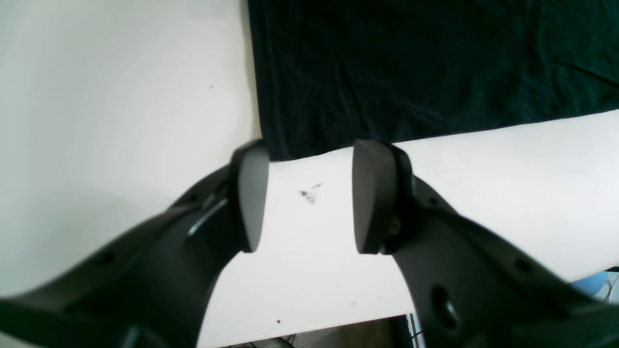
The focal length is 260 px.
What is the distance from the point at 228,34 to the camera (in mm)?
244

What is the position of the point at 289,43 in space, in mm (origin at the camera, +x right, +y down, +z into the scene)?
(-23, -122, 240)

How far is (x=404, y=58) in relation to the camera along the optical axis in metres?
0.239

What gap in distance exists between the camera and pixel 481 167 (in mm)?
227

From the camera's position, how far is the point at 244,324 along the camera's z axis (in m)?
0.196

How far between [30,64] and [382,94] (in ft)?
1.085

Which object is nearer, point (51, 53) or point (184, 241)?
point (184, 241)

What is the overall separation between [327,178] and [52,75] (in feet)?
0.892

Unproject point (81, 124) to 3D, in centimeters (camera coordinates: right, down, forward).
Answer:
(-20.6, -4.6, 22.9)

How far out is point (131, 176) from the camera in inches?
8.65

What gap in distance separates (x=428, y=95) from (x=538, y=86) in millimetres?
108

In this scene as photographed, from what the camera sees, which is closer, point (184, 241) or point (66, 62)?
point (184, 241)

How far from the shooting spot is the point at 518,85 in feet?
0.784

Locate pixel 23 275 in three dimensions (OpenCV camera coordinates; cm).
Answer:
(-23.2, 7.9, 20.4)

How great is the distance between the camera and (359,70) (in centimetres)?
23.5

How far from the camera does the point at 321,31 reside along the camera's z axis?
243 millimetres

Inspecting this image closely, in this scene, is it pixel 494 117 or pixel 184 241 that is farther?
pixel 494 117

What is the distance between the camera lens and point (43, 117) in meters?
0.230

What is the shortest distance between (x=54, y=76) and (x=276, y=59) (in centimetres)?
20.7

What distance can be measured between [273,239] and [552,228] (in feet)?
0.766

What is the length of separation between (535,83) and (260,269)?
29.5cm
